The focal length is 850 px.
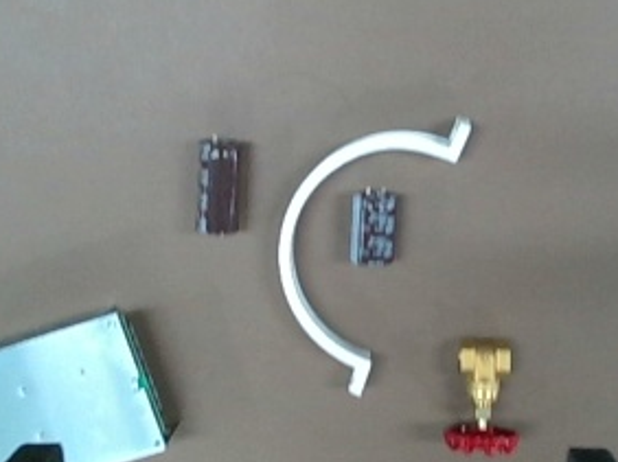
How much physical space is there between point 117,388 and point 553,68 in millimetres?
362

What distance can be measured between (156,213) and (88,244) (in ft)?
0.17

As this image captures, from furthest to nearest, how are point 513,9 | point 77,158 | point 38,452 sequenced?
1. point 77,158
2. point 513,9
3. point 38,452

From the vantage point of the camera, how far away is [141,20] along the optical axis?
0.57 metres

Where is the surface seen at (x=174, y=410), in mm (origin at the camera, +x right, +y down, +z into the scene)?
(-95, 127, 622)

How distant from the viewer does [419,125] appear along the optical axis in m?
0.57

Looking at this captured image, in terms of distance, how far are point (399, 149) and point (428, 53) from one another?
68 mm

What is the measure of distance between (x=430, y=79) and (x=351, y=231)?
0.379 feet

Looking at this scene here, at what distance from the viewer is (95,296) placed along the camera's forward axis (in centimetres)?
61.1

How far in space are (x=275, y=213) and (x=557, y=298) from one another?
205 mm

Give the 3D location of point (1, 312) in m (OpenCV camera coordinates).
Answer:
(-0.216, 0.056, 0.618)

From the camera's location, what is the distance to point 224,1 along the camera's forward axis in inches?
22.29

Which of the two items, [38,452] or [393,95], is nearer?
[38,452]

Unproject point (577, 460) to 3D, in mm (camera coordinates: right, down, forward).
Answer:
(47, 40, 147)

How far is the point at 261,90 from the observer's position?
0.57 metres

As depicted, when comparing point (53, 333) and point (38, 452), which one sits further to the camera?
point (53, 333)

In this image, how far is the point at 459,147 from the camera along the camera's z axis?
21.50 inches

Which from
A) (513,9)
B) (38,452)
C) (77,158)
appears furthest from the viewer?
(77,158)

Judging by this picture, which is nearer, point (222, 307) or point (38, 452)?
point (38, 452)

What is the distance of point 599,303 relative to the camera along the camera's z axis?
1.914 feet

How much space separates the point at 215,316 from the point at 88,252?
0.324ft

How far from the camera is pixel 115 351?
578mm

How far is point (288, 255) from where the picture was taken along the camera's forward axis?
22.56 inches
